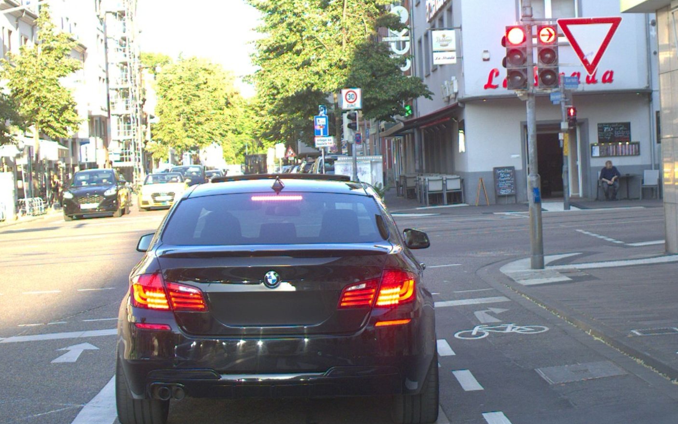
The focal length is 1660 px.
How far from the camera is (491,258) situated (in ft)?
79.6

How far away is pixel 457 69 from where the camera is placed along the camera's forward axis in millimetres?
57238

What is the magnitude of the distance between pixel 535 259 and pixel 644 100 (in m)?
27.8

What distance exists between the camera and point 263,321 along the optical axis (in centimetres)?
889

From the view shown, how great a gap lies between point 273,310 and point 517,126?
41706mm

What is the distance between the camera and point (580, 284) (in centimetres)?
1871

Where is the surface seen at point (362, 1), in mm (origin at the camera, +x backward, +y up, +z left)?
(-54533, 6895, -769)

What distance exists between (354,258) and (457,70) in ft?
162

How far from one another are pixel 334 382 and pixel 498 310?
7.96 m

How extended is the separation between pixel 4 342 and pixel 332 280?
7007 mm

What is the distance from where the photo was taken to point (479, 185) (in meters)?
51.2

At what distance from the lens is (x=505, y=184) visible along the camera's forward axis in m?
50.1

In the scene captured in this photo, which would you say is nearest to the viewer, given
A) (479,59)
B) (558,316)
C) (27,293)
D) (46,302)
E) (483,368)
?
(483,368)

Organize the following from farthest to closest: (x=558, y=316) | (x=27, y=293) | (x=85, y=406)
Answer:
(x=27, y=293)
(x=558, y=316)
(x=85, y=406)

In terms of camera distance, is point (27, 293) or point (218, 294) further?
point (27, 293)

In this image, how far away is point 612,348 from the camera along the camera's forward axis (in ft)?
42.3

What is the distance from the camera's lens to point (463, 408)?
10456mm

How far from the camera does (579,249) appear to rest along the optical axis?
83.0 ft

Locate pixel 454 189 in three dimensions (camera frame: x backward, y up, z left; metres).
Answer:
(-51.30, 0.71, -3.58)

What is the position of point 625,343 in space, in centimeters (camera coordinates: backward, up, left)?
(-1280, -101, -221)

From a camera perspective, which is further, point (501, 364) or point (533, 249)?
point (533, 249)

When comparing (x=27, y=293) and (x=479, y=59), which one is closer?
(x=27, y=293)

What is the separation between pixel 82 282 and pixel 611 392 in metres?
12.5
